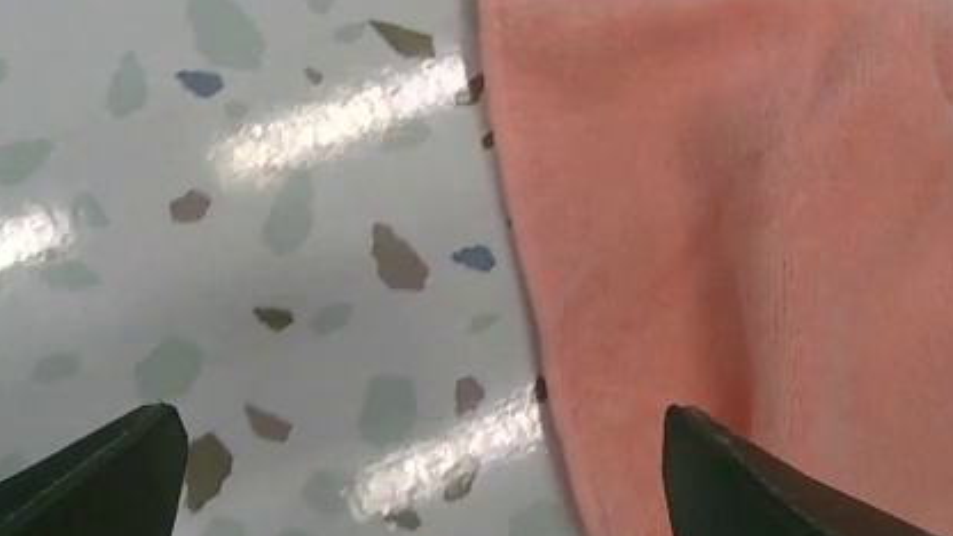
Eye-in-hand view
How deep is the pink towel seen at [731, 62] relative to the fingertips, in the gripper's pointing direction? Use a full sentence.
Along the tool axis, the pink towel seen at [731, 62] sits beyond the tool tip by 5.2 in.
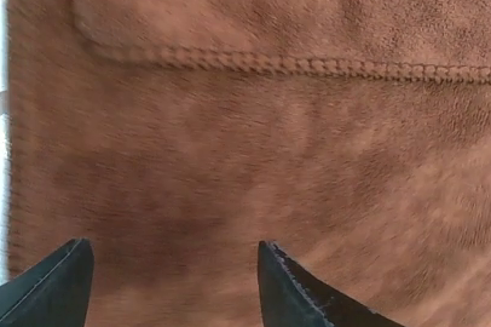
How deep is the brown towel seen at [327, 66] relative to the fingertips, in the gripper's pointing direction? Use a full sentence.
Along the tool axis, the brown towel seen at [327, 66] sits beyond the tool tip by 1.9 in.
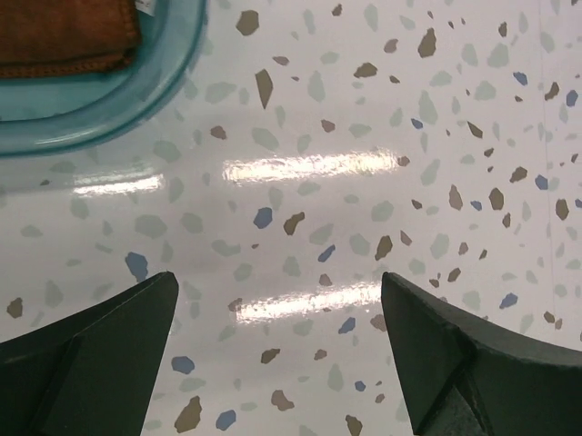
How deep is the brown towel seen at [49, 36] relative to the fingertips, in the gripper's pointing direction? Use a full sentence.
Along the tool axis, the brown towel seen at [49, 36] sits beyond the tool tip by 5.1 in.
